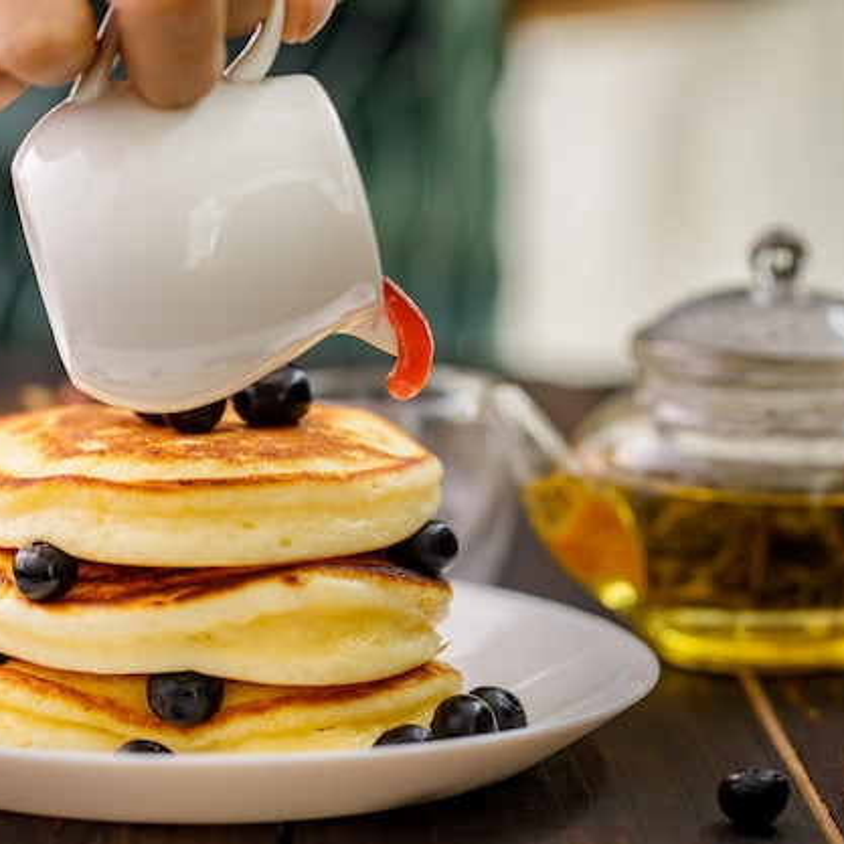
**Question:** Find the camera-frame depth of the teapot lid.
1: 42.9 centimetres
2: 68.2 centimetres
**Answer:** 2: 68.2 centimetres

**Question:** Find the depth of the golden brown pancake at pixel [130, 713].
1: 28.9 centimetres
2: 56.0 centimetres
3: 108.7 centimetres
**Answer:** 2: 56.0 centimetres

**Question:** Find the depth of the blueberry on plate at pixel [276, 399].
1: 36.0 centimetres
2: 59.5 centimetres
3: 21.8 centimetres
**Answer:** 2: 59.5 centimetres

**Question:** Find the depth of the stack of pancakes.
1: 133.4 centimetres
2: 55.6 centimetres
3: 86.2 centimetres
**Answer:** 2: 55.6 centimetres

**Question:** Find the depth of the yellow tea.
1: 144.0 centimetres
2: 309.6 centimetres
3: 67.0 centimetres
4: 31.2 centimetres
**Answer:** 3: 67.0 centimetres

